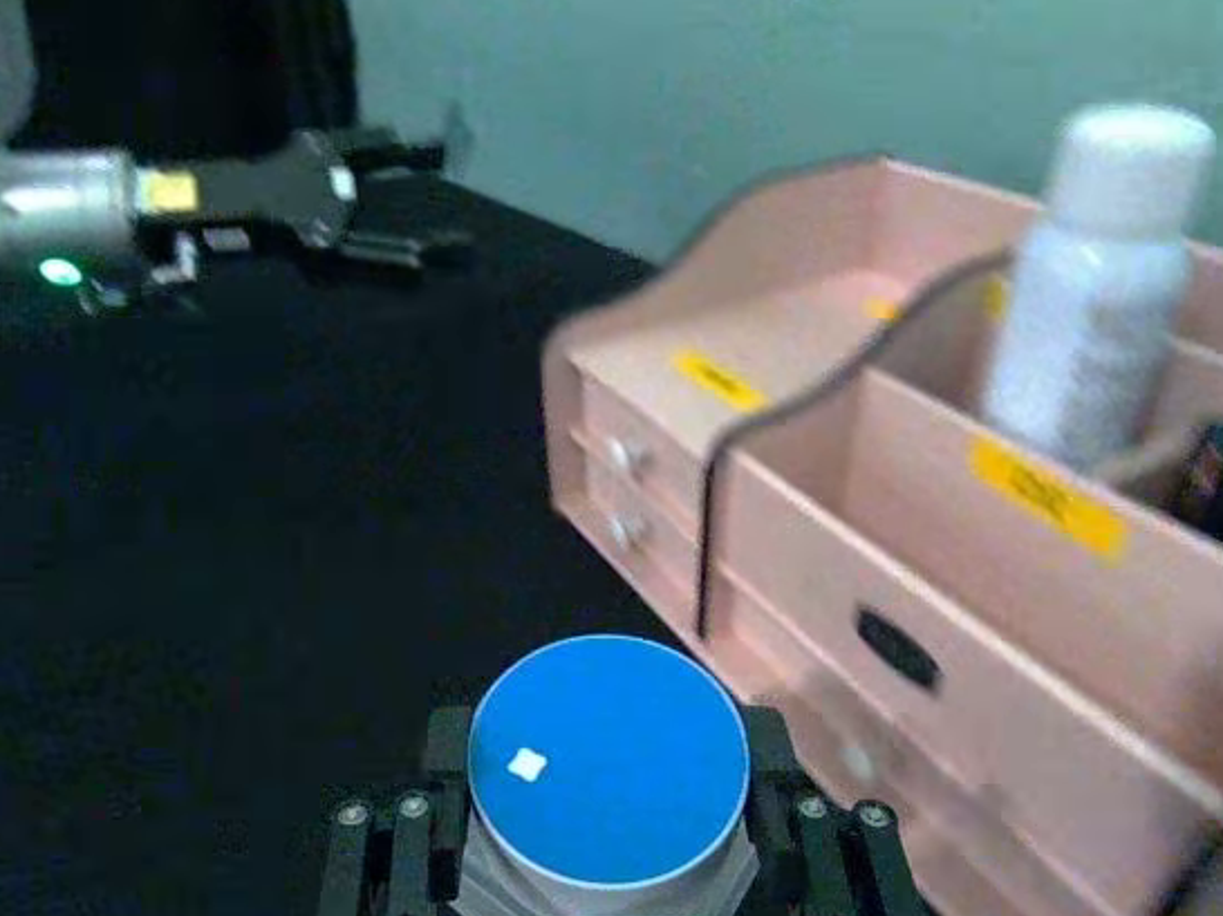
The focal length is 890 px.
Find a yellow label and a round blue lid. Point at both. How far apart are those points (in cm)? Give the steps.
Yellow label: at (1015, 478), depth ≈ 26.0 cm
Round blue lid: at (608, 764), depth ≈ 14.4 cm
Difference in the image plane ≈ 13.4 cm
Depth difference = 26.0 − 14.4 = 11.6 cm
Distance = √(difference in the image plane² + depth difference²) = √(13.4² + 11.6²) = 17.7 cm
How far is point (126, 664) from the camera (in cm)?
35.0
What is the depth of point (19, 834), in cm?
28.9
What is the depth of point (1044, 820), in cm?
21.3
